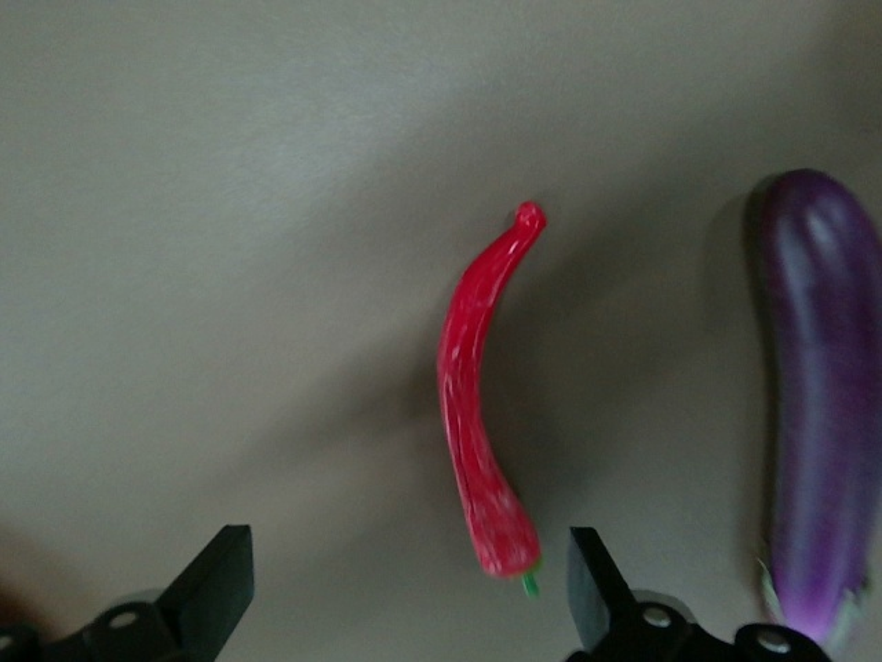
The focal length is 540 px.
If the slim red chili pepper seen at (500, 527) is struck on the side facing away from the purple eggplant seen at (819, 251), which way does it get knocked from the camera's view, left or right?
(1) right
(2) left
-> 1
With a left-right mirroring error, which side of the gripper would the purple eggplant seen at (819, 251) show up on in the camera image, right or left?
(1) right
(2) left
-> 2
